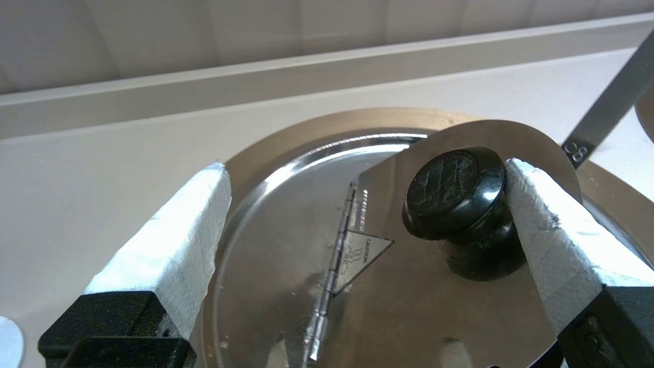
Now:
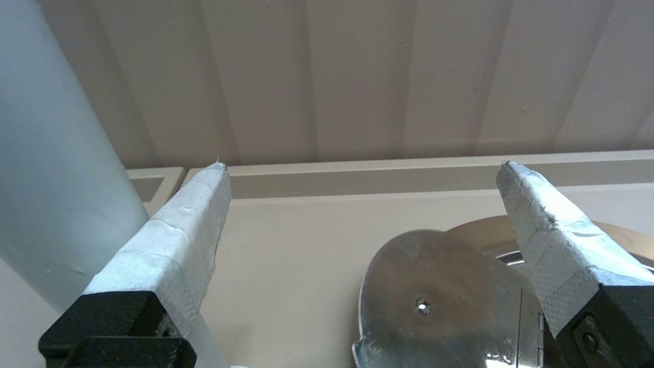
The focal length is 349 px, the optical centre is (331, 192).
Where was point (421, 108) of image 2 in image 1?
out of view
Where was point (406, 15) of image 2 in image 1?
out of view
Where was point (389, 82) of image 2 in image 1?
out of view
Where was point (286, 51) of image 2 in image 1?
out of view
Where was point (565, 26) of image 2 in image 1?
out of view
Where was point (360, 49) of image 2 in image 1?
out of view
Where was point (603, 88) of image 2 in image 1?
out of view
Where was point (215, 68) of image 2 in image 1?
out of view
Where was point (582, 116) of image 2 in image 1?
[406, 0]
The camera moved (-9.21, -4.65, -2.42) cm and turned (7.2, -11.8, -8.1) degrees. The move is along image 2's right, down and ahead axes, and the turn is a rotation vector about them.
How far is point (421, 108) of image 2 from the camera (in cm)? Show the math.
In image 1: out of view, so can't triangulate
Depth ~ 34.4 cm
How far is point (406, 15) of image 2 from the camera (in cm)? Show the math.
In image 1: out of view, so can't triangulate
Depth ~ 29.4 cm
